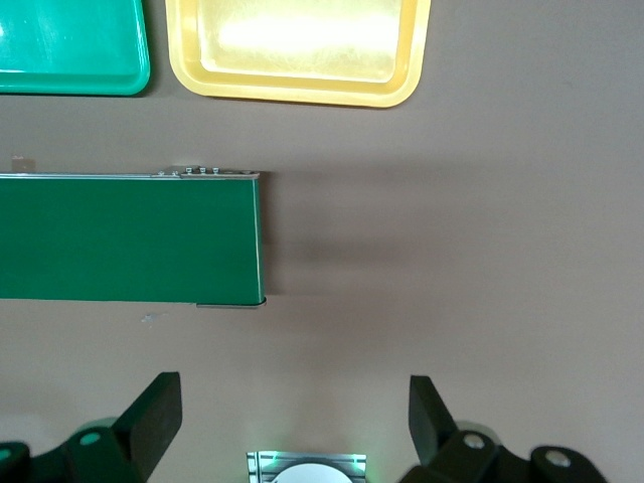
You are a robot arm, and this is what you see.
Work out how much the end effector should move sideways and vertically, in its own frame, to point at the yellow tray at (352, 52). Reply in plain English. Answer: It's 4.4 centimetres to the right and 23.6 centimetres up in the gripper's frame.
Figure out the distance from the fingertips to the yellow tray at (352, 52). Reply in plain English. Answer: 37.6 centimetres from the fingertips.
